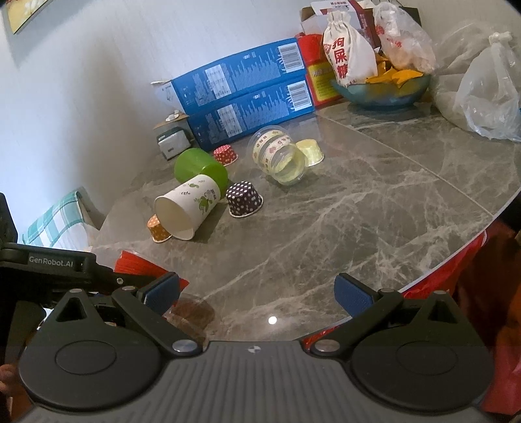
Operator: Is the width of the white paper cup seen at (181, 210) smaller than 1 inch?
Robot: Nope
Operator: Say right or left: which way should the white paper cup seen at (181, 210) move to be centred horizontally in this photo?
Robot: Right
